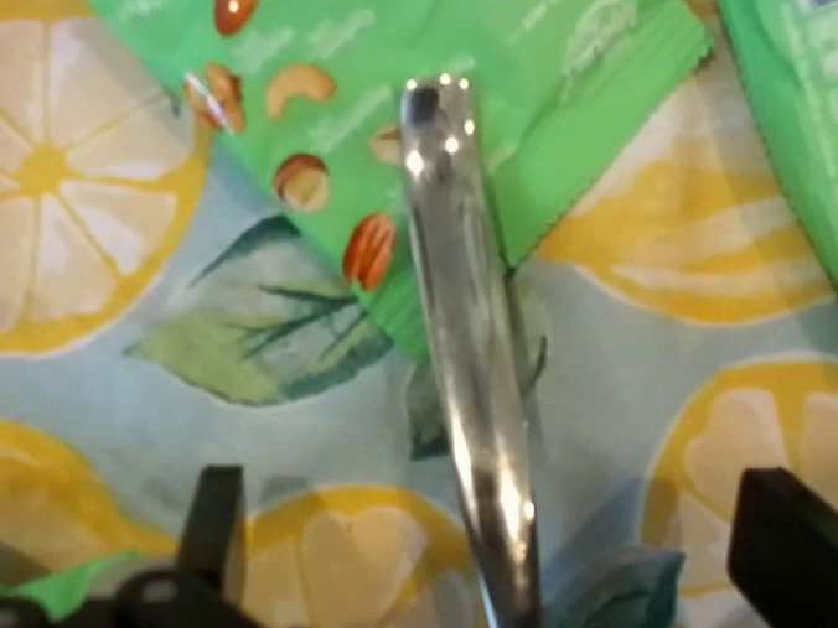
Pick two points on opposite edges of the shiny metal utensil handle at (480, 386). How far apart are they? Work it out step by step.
Physical size: about 1.5 cm
Endpoints: (440, 394), (518, 380)
Apparent size = sqrt((518 - 440)^2 + (394 - 380)^2) = 79 px
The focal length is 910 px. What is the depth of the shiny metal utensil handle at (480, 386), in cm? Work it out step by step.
Depth = focal length * physical size / apparent size = 910 * 1.5 / 79 = 17.3 cm
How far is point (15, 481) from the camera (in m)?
0.177
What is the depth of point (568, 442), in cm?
17.9
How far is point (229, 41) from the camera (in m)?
0.169
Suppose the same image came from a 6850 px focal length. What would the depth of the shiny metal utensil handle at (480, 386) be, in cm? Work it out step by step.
Depth = focal length * physical size / apparent size = 6850 * 1.5 / 79 = 130.1 cm
